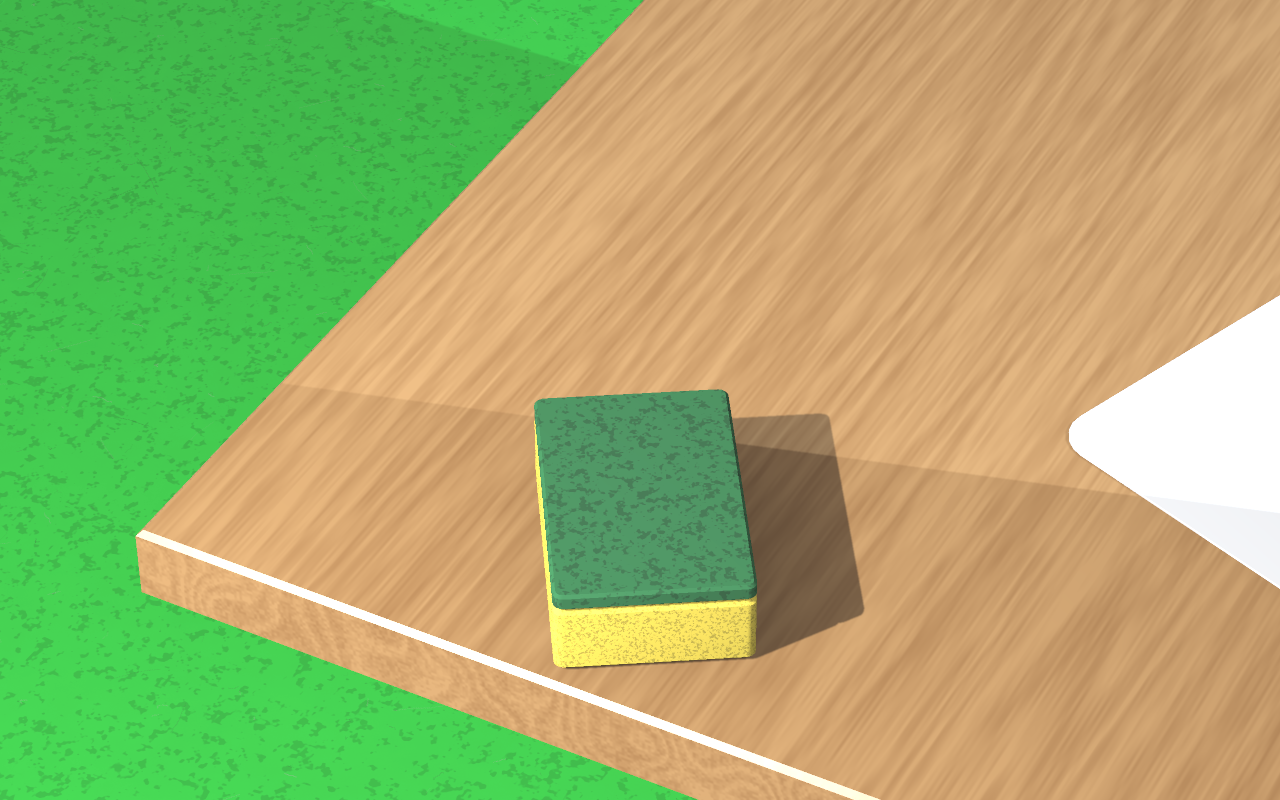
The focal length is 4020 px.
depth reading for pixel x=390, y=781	7.9 feet
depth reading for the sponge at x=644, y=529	4.2 feet
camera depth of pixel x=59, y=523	8.5 feet
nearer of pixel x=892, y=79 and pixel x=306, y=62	Pixel x=892, y=79
